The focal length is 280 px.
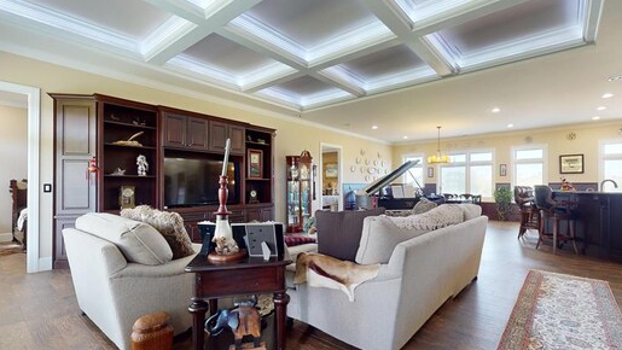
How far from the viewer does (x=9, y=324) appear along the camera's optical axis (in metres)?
2.52

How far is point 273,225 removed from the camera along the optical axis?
5.69 feet

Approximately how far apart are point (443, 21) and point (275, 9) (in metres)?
1.77

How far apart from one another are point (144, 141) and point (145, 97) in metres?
0.72

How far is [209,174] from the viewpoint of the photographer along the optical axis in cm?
540

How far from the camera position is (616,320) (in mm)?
2029

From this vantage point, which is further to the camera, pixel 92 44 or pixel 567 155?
pixel 567 155

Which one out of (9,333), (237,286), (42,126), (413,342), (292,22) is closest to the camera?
(237,286)

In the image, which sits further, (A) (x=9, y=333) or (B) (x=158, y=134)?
(B) (x=158, y=134)

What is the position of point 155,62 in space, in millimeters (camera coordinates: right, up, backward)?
(-2107, 1545, -4226)

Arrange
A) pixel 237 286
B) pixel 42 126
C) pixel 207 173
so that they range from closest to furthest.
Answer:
pixel 237 286 < pixel 42 126 < pixel 207 173

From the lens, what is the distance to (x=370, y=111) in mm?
6429

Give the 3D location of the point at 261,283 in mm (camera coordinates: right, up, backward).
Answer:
(-271, -624, -1646)

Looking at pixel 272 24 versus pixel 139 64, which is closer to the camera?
pixel 272 24

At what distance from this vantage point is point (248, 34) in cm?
347

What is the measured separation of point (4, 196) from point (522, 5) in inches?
362

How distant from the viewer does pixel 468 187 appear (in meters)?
9.15

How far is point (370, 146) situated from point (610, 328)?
826cm

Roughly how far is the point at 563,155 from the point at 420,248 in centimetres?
860

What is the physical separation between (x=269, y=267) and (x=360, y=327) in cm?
74

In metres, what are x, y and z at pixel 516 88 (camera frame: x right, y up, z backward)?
(3.55, 1.48, -4.58)

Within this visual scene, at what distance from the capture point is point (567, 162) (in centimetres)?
728

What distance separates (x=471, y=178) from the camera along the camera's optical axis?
908 cm
